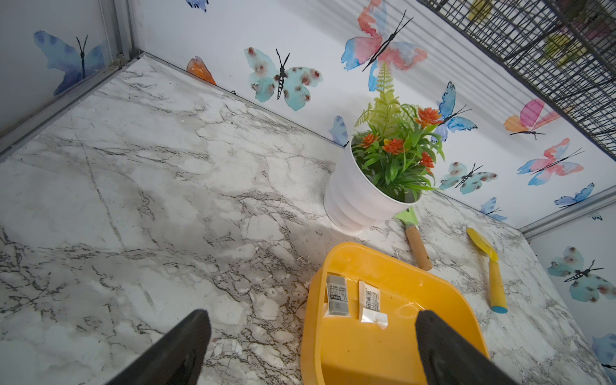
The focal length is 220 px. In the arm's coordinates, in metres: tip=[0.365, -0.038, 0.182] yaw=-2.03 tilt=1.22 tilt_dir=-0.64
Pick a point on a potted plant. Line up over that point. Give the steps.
Potted plant: pixel (381, 177)
Where the gripper would land: (234, 360)
Error right in the picture ≈ 0.128 m
Error up in the picture ≈ 0.183 m
Picture right, in the arm's axes = (cos(yaw), sin(yaw)) = (cos(-2.03), sin(-2.03)) = (-0.443, -0.896)
Picture up, in the arm's axes = (-sin(yaw), cos(yaw)) = (0.896, -0.443)
Move = error right × picture right + error up × picture up = 0.128 × (-0.443, -0.896) + 0.183 × (0.896, -0.443) = (0.107, -0.196) m
Goal = tip + move = (0.365, -0.038) + (0.107, -0.196) = (0.472, -0.234) m
Length of the move = √(0.107² + (-0.196)²) = 0.223 m
Already lined up (within 0.02 m)? 0.223 ≥ 0.02, so no
